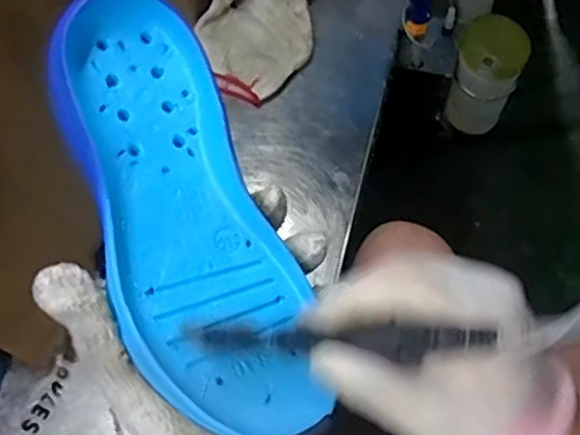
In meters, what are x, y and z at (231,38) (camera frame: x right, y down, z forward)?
(-0.056, -0.176, 0.651)

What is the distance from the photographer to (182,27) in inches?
13.29

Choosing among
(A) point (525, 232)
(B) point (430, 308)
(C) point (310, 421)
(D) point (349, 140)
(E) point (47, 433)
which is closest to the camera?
(B) point (430, 308)

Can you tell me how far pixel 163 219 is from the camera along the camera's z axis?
0.325m

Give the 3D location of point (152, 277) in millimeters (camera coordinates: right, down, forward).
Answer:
(-65, 29, 316)

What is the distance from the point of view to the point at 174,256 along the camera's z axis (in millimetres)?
322

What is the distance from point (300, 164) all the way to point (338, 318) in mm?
359

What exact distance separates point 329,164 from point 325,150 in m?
0.016

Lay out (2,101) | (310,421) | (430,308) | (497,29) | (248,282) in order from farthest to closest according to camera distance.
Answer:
(497,29)
(2,101)
(248,282)
(310,421)
(430,308)

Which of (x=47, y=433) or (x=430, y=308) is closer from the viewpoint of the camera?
(x=430, y=308)

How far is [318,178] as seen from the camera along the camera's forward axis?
1.956ft

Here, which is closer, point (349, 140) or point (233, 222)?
point (233, 222)

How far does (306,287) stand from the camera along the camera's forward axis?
0.326 m

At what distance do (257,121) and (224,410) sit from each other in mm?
371

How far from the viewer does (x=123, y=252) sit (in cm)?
31.2

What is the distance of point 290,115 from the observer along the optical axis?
626mm

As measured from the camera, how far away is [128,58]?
0.341 metres

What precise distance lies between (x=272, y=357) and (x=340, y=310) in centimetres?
7.3

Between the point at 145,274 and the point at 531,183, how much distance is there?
109.8 cm

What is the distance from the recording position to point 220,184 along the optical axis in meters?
0.327

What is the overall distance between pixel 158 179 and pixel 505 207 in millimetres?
1082

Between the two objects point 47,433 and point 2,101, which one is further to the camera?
point 47,433

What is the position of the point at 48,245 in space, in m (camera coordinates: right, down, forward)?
(-0.172, 0.021, 0.482)
